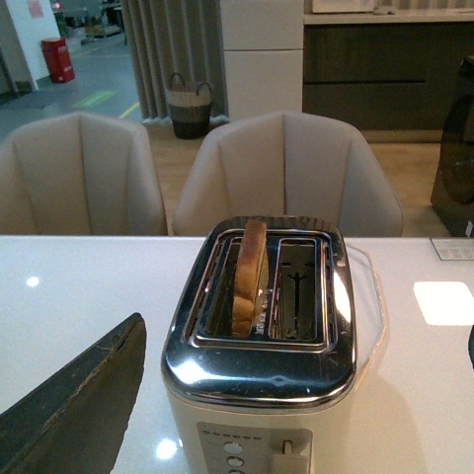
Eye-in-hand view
**Quick check: fingertips to the toaster @ column 260, row 400, along the approach axis, how far? In m, please.**
The fingertips would come level with the toaster @ column 260, row 400 after a forward move of 0.101 metres.

**Compute the lateral displacement of the toaster @ column 260, row 400 from the center of the fingertips. In m, please.**
Seen from the wrist camera, the toaster @ column 260, row 400 is offset from the fingertips by 0.018 metres to the left.

**depth from camera for the bread @ column 251, row 269
In m, please.**
In camera coordinates, the bread @ column 251, row 269 has a depth of 0.340 metres.

**does the gripper need to shift right to line up with the bread @ column 251, row 269**
No.

